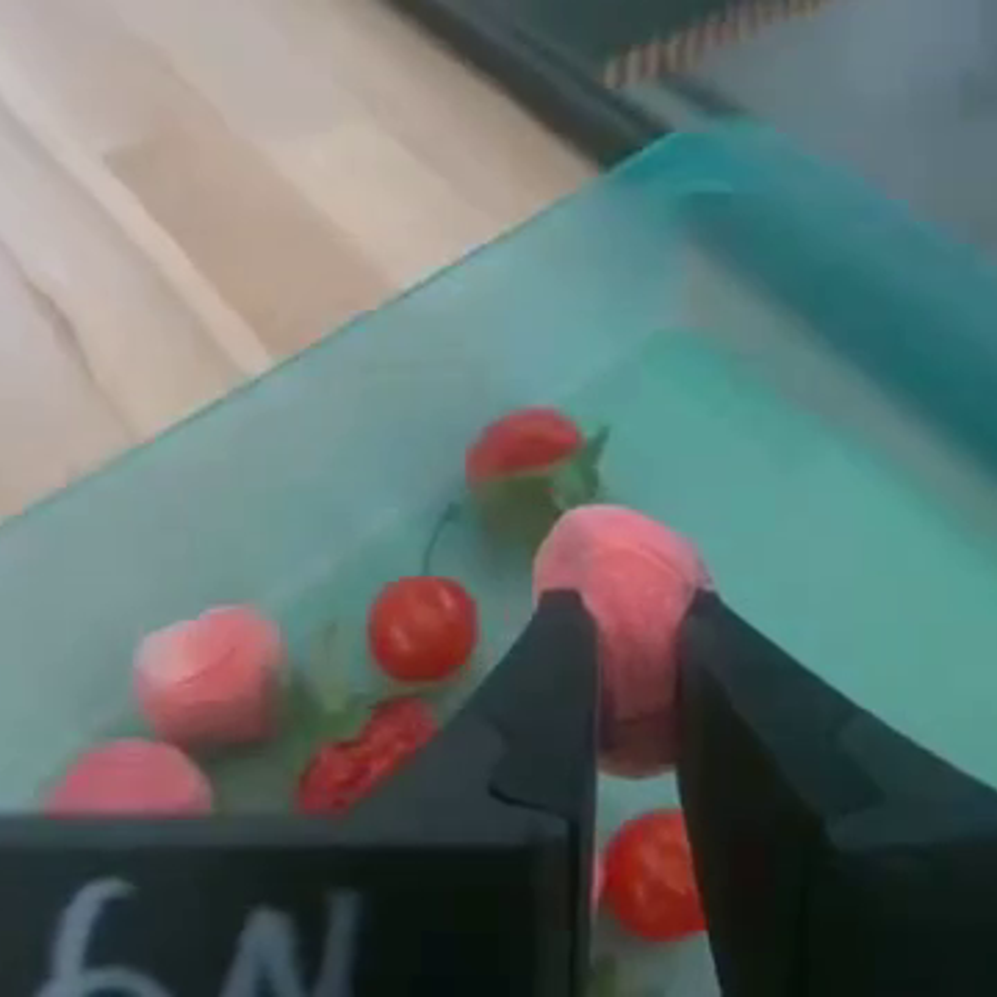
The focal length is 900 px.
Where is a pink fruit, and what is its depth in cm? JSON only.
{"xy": [131, 776], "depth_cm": 17.3}
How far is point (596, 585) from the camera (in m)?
0.109
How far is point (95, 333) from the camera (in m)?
0.272
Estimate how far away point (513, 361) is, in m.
0.248
